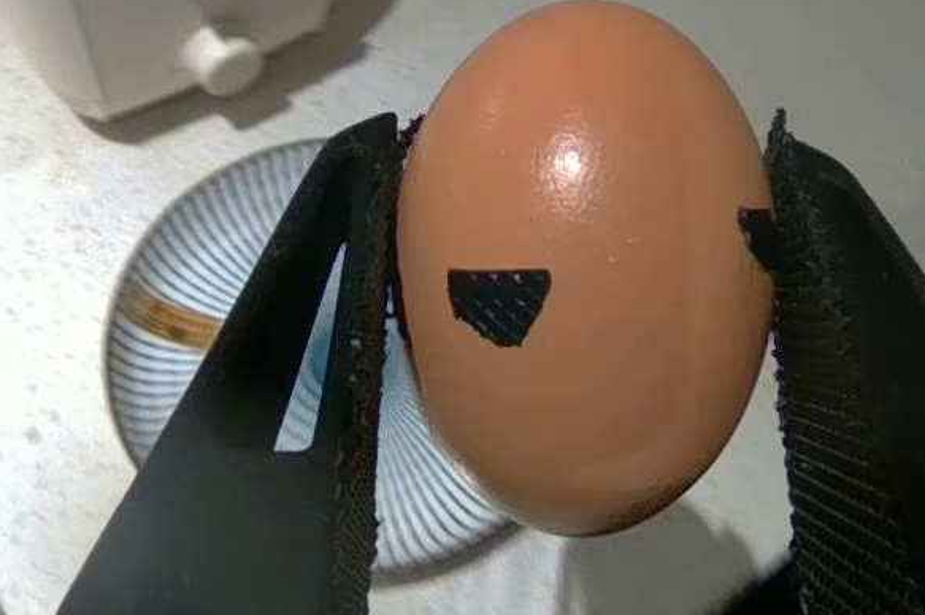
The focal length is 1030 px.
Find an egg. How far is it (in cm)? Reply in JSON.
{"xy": [587, 298], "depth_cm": 9.3}
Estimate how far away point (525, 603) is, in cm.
37.8
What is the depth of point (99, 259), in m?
0.425
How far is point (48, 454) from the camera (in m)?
0.381
